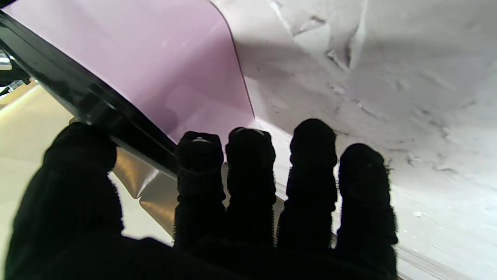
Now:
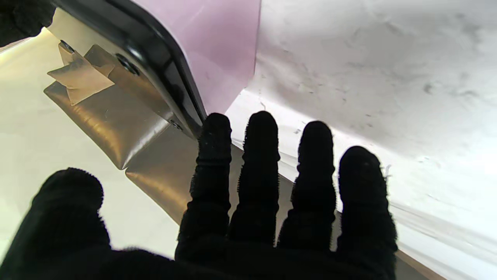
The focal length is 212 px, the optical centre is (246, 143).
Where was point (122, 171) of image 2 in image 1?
[137, 200]
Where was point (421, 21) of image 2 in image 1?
[392, 114]
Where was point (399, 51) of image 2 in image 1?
[377, 132]
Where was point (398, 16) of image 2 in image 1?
[370, 107]
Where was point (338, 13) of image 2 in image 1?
[318, 96]
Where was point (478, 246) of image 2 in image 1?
out of view
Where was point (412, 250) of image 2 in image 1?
out of view
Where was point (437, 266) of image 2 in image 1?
out of view
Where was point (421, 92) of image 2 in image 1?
[405, 165]
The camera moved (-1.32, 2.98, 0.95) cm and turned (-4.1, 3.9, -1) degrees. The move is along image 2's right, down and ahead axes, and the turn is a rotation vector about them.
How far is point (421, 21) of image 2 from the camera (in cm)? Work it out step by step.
In image 1: (392, 114)
Lens distortion: small
Corrected for the turn = (392, 114) rotated by (4.1, -3.9, 1) degrees = (374, 102)
Parallax in y = 102 − 21 = 81 px
Pixels from centre = 102 − 143 = -41 px
Depth = (focal length × move down − pixels from centre × move ahead) / parallax = (212 × 2.98 − (-41) × 0.95) / 81 = (631.76 − (-38.95)) / 81 = 670.71 / 81 = 8.3 cm
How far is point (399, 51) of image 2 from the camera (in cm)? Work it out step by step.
In image 1: (377, 132)
Lens distortion: small
Corrected for the turn = (377, 132) rotated by (4.1, -3.9, 1) degrees = (359, 120)
Parallax in y = 120 − 51 = 69 px
Pixels from centre = 120 − 143 = -23 px
Depth = (focal length × move down − pixels from centre × move ahead) / parallax = (212 × 2.98 − (-23) × 0.95) / 69 = (631.76 − (-21.85)) / 69 = 653.61 / 69 = 9.5 cm
